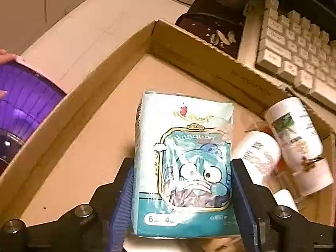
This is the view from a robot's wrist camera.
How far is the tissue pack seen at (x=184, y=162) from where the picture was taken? 111 mm
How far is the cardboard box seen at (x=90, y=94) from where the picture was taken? 155 mm
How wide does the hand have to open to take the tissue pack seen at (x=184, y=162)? 45 mm
